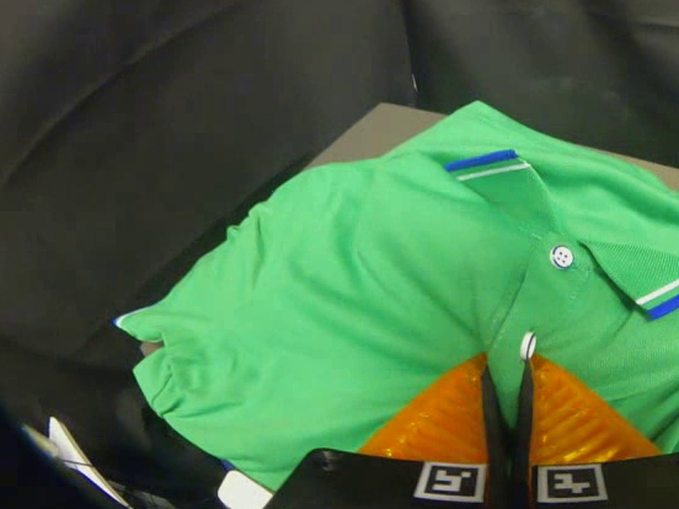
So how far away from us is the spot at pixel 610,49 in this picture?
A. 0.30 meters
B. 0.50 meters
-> B.
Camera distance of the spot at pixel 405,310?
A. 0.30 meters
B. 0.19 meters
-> B.
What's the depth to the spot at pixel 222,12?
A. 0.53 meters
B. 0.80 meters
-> A.
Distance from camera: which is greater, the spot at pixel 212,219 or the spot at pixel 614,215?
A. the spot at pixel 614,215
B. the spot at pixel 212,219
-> B.
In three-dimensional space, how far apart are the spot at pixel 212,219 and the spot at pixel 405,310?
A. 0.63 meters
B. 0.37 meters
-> A.
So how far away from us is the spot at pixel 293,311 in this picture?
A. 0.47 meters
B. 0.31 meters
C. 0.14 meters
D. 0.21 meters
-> D.
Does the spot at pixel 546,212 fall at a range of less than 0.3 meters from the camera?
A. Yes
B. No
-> A.
